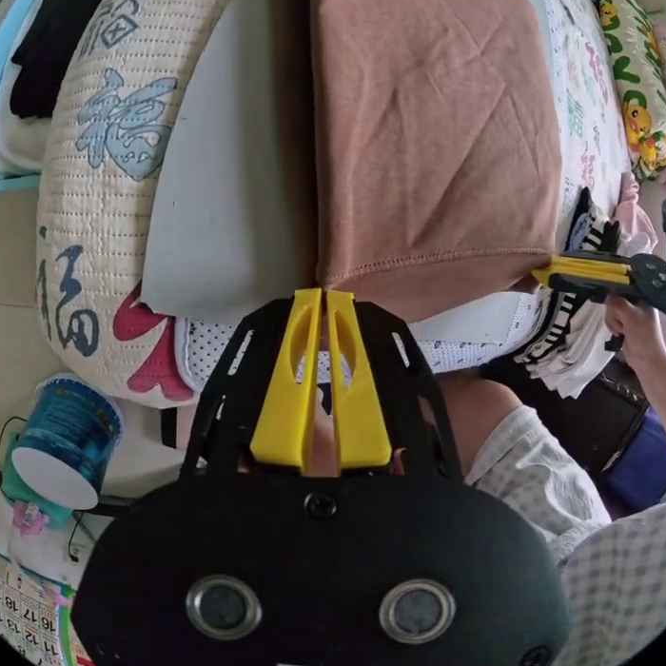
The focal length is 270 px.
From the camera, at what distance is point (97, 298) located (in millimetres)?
139

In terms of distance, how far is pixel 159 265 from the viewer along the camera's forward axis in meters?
0.144

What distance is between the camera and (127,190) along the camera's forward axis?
0.121 m

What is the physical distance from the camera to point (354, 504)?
5.0 cm

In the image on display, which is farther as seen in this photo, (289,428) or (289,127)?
(289,127)

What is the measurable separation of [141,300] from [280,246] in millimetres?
101

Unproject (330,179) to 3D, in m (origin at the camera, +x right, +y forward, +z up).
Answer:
(-0.001, 0.144, 0.092)

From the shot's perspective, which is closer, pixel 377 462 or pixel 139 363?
pixel 377 462

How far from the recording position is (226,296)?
0.169 metres

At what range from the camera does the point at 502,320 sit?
1.144 feet

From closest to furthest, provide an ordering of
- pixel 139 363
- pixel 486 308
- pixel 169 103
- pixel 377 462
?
pixel 377 462
pixel 169 103
pixel 139 363
pixel 486 308

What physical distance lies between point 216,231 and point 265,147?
0.062 metres

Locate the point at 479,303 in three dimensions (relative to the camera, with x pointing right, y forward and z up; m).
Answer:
(0.183, 0.306, 0.033)

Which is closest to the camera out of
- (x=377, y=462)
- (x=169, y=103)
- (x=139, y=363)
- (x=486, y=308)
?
(x=377, y=462)

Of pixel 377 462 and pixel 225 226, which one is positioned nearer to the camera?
pixel 377 462

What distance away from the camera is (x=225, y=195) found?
0.143 metres

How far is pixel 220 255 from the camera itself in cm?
15.7

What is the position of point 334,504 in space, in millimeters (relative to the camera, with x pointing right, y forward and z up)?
(0, 50, -36)

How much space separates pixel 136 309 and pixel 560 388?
0.765 m

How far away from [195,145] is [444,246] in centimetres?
19.8

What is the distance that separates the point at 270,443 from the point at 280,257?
133 mm

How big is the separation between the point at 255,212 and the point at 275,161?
0.036 m

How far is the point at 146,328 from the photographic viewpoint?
0.160 metres
